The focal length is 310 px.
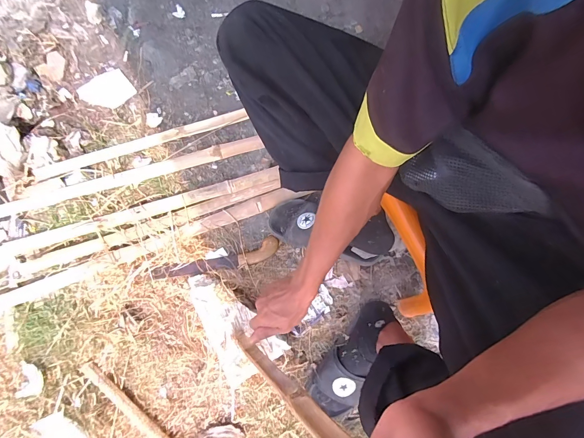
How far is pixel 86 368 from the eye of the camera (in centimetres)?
65.3

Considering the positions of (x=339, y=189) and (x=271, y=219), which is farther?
(x=271, y=219)

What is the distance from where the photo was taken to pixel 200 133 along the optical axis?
742mm

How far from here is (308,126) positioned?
471mm

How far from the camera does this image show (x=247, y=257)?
679 millimetres

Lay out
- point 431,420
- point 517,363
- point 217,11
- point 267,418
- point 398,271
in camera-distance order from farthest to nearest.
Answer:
1. point 217,11
2. point 398,271
3. point 267,418
4. point 517,363
5. point 431,420

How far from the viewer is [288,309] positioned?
1.635 ft

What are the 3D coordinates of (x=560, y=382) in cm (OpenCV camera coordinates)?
(19.8, 12.1, 23.2)

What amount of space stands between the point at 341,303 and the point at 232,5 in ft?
2.608

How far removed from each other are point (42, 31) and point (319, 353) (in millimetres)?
1054

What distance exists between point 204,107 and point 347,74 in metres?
0.436

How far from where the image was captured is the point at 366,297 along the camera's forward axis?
697 mm

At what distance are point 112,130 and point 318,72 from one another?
1.855 feet

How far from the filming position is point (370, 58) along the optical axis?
1.450 ft

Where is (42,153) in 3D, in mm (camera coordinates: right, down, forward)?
(-572, -149, 719)

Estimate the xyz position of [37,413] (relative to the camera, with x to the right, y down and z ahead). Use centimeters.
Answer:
(-52.4, 40.1, 64.6)

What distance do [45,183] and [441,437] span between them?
2.859 feet

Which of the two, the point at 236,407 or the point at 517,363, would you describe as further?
the point at 236,407

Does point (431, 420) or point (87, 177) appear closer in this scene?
point (431, 420)

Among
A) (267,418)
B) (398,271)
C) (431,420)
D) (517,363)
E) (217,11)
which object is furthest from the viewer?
(217,11)

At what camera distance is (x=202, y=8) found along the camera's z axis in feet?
2.678

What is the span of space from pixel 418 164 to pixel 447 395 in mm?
242

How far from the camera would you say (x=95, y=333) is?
2.187 feet
